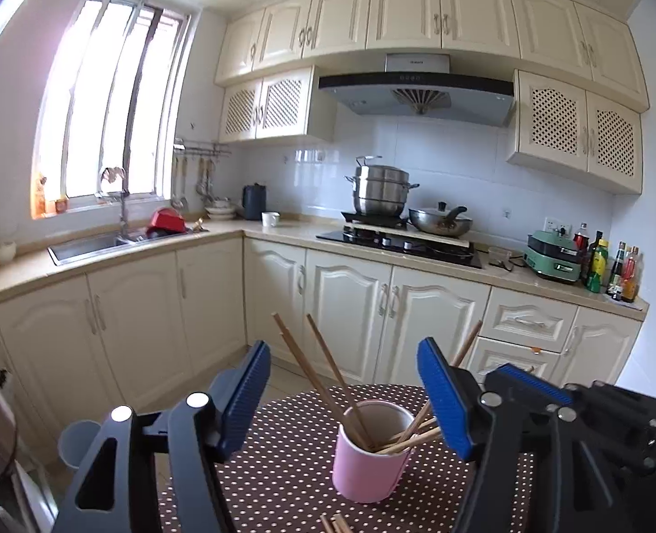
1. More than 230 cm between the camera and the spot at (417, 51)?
no
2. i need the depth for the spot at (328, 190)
178 cm
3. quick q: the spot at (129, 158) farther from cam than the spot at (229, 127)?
no
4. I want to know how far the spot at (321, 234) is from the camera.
137 cm
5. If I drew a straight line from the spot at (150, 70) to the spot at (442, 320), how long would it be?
219 cm
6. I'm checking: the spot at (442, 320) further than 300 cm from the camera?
no
